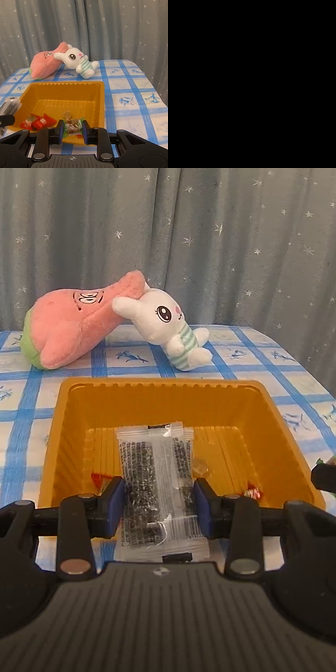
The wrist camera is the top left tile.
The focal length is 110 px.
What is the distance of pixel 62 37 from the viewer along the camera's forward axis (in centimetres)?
64.2

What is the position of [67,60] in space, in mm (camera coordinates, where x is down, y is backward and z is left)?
(-100, -468, 68)

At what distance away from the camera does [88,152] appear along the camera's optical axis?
24.0cm

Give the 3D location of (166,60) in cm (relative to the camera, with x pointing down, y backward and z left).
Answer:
(-21.5, -75.7, -68.5)

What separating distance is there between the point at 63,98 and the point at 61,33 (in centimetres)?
42.8

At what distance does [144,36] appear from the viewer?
638 millimetres

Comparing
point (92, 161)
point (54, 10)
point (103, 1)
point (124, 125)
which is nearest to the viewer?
point (92, 161)

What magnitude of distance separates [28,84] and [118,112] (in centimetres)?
44.7

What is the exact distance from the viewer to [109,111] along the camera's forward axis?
34.9 cm

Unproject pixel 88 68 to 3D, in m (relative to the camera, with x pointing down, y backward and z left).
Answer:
(-0.066, -0.496, -0.019)

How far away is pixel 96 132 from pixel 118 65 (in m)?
0.585

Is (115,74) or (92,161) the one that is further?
(115,74)

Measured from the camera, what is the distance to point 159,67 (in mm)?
766

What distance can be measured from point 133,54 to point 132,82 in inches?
13.90

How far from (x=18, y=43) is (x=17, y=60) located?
0.452ft

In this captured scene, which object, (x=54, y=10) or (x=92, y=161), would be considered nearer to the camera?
(x=92, y=161)

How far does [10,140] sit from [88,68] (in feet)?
1.477

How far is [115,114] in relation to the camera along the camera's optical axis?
0.335m

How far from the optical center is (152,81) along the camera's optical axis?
31.21 inches

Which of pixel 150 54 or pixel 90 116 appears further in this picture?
pixel 150 54

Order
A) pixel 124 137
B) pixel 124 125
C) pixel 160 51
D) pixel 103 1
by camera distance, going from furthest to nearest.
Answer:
1. pixel 160 51
2. pixel 103 1
3. pixel 124 125
4. pixel 124 137

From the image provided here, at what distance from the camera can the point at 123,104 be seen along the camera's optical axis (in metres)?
0.367

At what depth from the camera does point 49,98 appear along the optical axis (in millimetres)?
411
